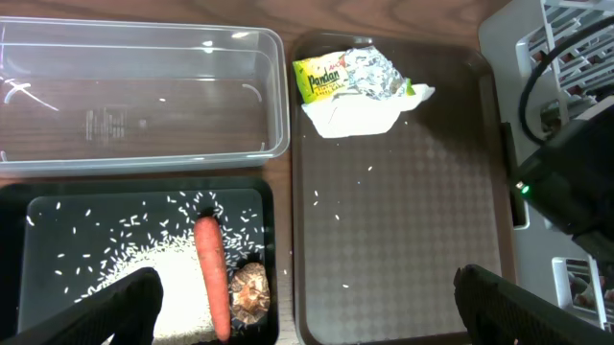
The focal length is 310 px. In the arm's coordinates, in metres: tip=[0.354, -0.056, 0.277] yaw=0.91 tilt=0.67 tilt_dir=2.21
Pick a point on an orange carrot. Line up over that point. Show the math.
Orange carrot: pixel (212, 273)
Where the gripper would land: (258, 245)
Offset right in the image ≈ -0.048 m
Offset up in the image ≈ -0.028 m
Image right, in the arm's axes = (cos(yaw), sin(yaw)) = (cos(0.91), sin(0.91)) = (0.614, 0.790)
Image up, in the arm's axes = (-sin(yaw), cos(yaw)) = (-0.790, 0.614)
Move = offset right × image right + offset up × image up = -0.048 × (0.614, 0.790) + (-0.028) × (-0.790, 0.614) = (-0.007, -0.055) m
New position = tip + move = (0.354, -0.056) + (-0.007, -0.055) = (0.347, -0.111) m
Length of the move = √((-0.007)² + (-0.055)²) = 0.055 m
Lined up before the move (within 0.02 m)? 0.055 ≥ 0.02, so no
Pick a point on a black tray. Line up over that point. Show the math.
Black tray: pixel (58, 211)
Where the gripper would land: (258, 245)
Offset right in the image ≈ -0.214 m
Offset up in the image ≈ 0.034 m
Image right, in the arm's axes = (cos(yaw), sin(yaw)) = (cos(0.91), sin(0.91)) = (0.614, 0.790)
Image up, in the arm's axes = (-sin(yaw), cos(yaw)) = (-0.790, 0.614)
Move = offset right × image right + offset up × image up = -0.214 × (0.614, 0.790) + 0.034 × (-0.790, 0.614) = (-0.158, -0.148) m
New position = tip + move = (0.354, -0.056) + (-0.158, -0.148) = (0.196, -0.204) m
Length of the move = √((-0.158)² + (-0.148)²) = 0.216 m
Lined up before the move (within 0.02 m)? 0.216 ≥ 0.02, so no
